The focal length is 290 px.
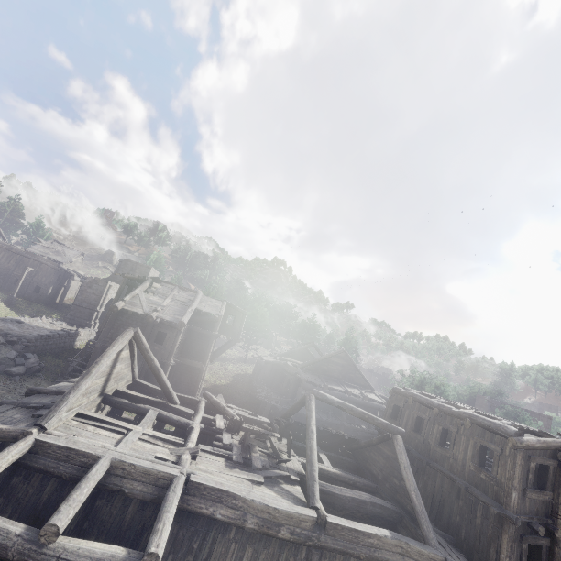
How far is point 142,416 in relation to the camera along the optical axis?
14.8m

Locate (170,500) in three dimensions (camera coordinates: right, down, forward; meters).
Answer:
(-2.99, 6.05, 8.01)

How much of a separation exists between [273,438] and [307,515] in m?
5.91

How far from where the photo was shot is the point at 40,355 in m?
24.2

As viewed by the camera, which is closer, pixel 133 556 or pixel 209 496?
pixel 133 556

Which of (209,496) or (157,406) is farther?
(157,406)

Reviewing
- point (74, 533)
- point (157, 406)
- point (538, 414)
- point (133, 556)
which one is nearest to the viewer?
point (133, 556)

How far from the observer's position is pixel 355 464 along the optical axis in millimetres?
16064

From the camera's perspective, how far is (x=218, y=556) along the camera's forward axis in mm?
8760

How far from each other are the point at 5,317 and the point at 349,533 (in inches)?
1204

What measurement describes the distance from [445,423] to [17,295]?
1978 inches

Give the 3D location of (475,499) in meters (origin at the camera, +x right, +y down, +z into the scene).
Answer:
(8.25, 9.30, 12.28)

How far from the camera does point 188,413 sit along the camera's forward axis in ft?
49.4

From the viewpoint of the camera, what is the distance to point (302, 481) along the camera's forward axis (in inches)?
468

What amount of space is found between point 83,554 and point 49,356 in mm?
22558

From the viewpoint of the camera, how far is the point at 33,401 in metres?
11.1

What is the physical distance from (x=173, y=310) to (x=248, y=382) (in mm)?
16628

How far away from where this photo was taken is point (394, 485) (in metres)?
13.2

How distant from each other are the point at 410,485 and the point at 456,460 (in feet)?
10.7

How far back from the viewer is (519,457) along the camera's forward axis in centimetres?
1139

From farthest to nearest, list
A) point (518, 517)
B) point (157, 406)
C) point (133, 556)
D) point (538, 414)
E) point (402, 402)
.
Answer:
1. point (538, 414)
2. point (402, 402)
3. point (157, 406)
4. point (518, 517)
5. point (133, 556)

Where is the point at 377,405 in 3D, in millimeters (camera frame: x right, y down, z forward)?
(9028, 11762, 27178)

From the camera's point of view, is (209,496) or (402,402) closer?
(209,496)
